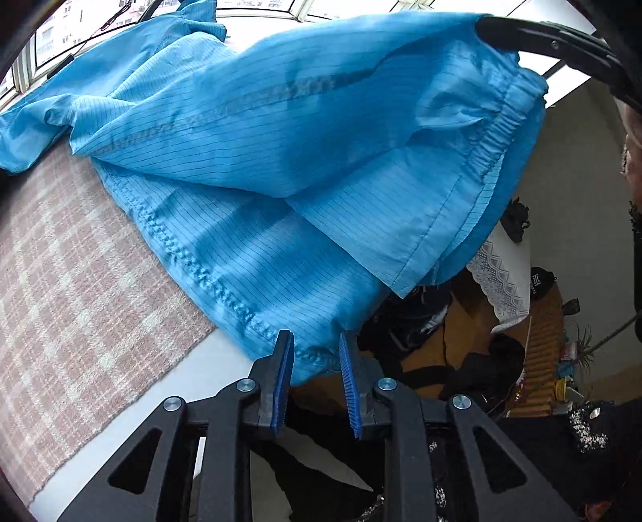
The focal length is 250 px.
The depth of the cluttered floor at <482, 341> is 881 mm.
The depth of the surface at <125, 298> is 142 mm.
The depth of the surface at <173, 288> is 160 mm.
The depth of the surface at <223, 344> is 165 mm.
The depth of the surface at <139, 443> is 45 mm.
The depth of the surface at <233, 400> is 70 mm.
